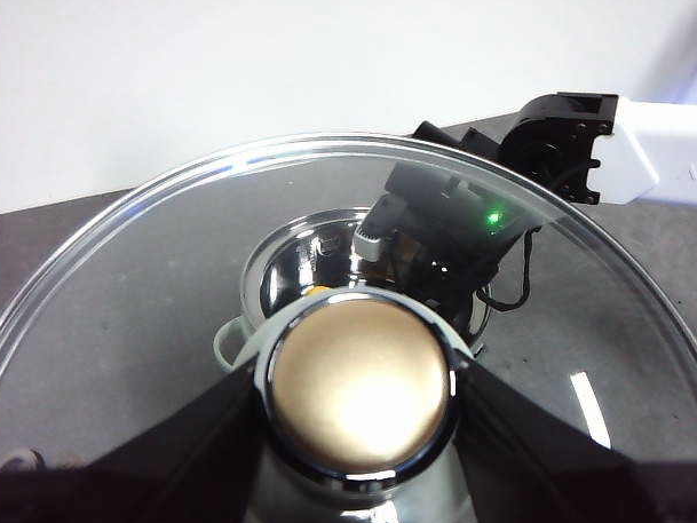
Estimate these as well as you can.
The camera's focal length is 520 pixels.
> closer one? the surface at x=386, y=474 / the surface at x=278, y=169
Of the surface at x=386, y=474 and the surface at x=278, y=169, nearest the camera position is the surface at x=386, y=474.
> closer one? the surface at x=511, y=208 / the surface at x=198, y=22
Of the surface at x=511, y=208 and the surface at x=198, y=22, nearest the camera position is the surface at x=511, y=208.
> What's the camera's distance to the surface at x=212, y=49, in cm?
The depth of the surface at x=212, y=49 is 74.0 cm.
> Give me the depth of the surface at x=204, y=87. Give it in cm.
Along the camera's viewing axis, the surface at x=204, y=87 is 77.3 cm out.
